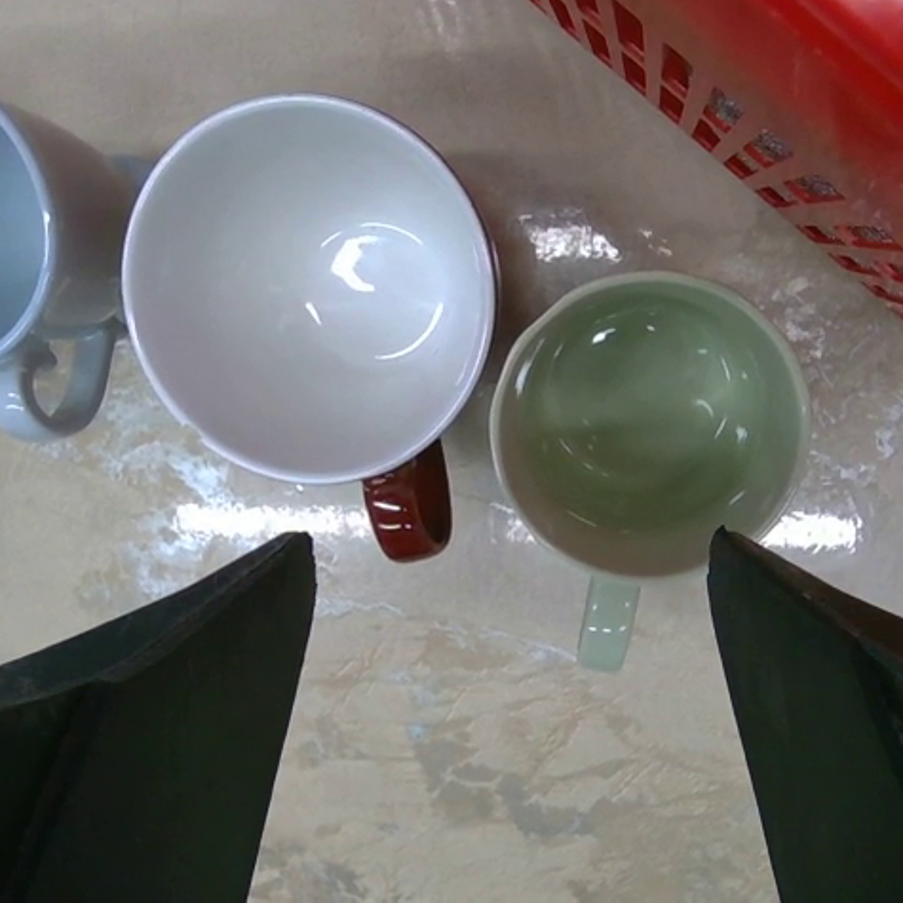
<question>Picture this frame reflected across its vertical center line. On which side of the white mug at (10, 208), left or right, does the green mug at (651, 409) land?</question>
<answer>left</answer>
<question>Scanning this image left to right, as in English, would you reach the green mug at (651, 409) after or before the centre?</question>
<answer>after</answer>
